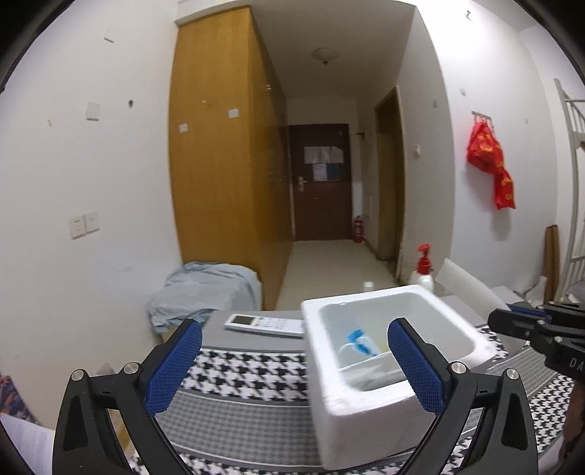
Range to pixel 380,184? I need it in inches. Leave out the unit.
101.5
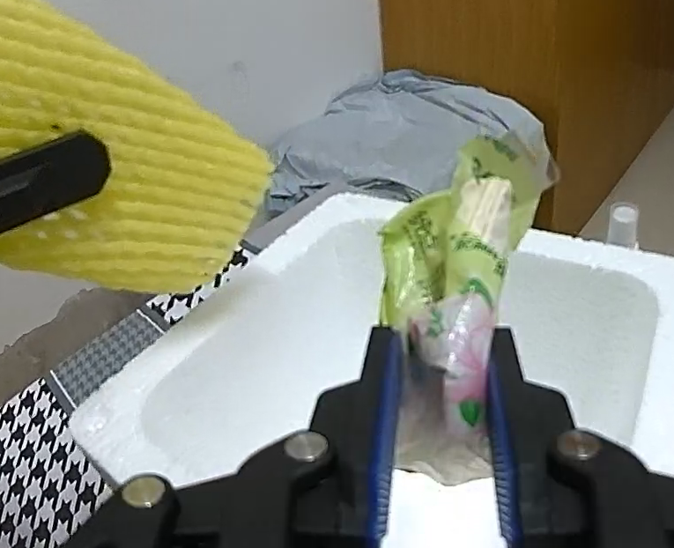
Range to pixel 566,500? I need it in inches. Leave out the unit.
2.8
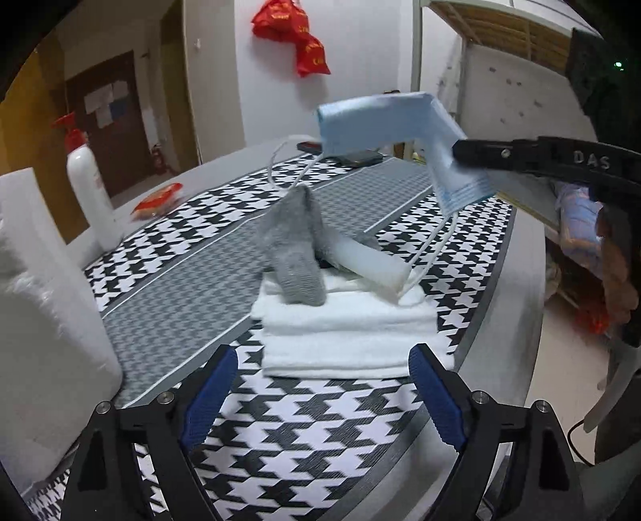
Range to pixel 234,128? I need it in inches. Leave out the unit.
45.7
